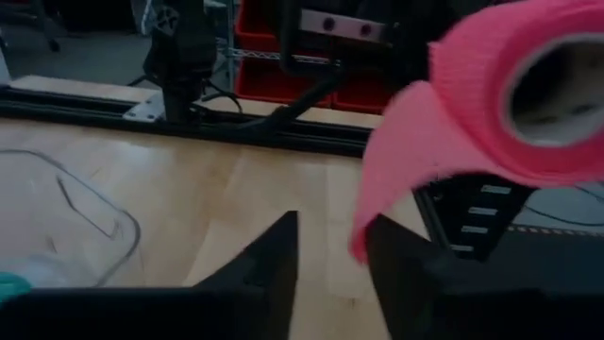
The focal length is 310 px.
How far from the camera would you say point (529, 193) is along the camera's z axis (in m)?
0.479

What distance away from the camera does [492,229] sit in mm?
525

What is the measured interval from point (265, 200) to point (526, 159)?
313 millimetres

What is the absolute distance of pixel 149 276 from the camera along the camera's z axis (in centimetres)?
27.3

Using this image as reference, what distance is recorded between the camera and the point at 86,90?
1.900 ft

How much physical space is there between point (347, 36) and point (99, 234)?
0.305m

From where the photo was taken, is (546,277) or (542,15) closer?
(542,15)

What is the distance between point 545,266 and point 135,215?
163.5 centimetres

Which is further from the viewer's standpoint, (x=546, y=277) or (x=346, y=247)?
(x=546, y=277)

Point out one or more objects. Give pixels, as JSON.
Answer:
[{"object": "pink band", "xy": [401, 155]}]

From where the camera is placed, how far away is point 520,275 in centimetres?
127.2

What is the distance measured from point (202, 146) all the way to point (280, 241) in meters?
0.415

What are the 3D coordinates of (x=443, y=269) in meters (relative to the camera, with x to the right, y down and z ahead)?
(0.030, 0.021, 0.064)

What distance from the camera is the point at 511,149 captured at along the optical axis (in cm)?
8.2

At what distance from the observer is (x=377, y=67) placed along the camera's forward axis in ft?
0.557

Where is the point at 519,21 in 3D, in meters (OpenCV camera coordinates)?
(0.054, -0.038, 0.075)

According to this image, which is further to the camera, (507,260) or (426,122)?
(507,260)

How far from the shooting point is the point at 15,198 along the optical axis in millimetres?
336
